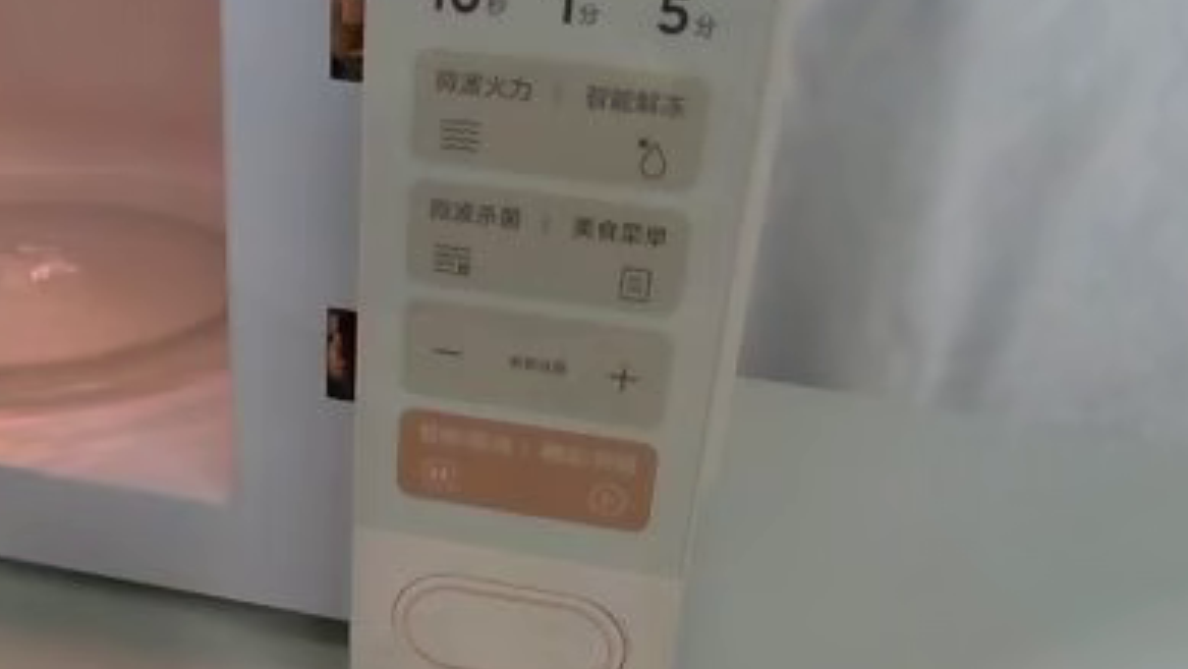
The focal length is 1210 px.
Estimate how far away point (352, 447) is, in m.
0.30
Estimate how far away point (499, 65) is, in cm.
23.4
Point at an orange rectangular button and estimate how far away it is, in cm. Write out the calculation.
Pixel: (465, 462)
Opposite edges: (399, 450), (653, 489)
Size in the image = sqrt((653 - 399)^2 + (489 - 450)^2) = 257 px
Actual size ≈ 5.8 cm
Depth = focal length * actual size / size in the image = 1210 * 5.8 / 257 = 27.3 cm
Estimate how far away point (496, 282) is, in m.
0.26
